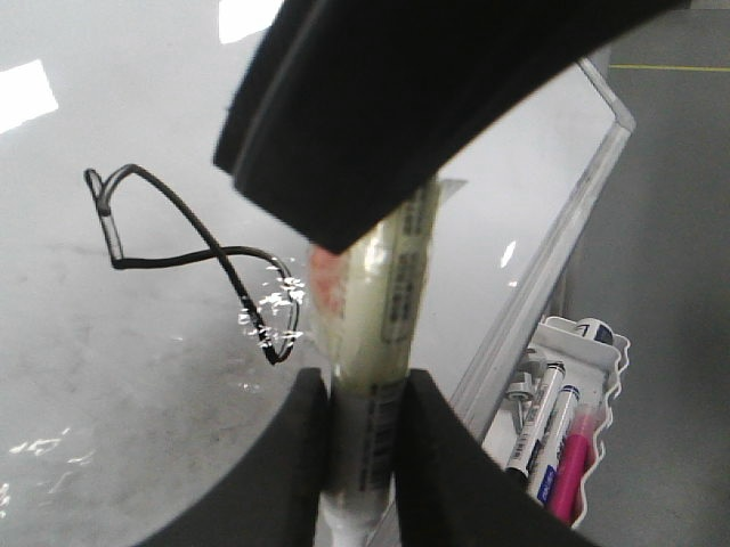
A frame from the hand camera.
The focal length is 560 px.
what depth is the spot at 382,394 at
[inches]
4
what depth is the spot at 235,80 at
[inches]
9
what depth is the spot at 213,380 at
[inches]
7
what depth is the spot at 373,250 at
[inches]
4
